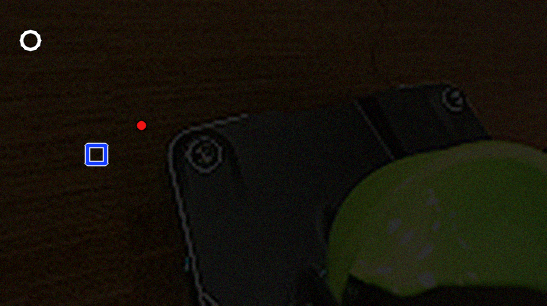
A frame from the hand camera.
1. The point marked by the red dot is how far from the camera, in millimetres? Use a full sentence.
The distance between the camera and the point marked by the red dot comes out to 652 mm.
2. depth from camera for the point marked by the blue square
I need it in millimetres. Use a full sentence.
The point marked by the blue square has a depth from the camera of 626 mm.
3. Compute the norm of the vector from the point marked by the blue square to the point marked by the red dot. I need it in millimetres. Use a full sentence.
From the point marked by the blue square to the point marked by the red dot it is 110 mm.
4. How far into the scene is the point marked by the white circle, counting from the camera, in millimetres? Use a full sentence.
The depth of the point marked by the white circle is 756 mm.
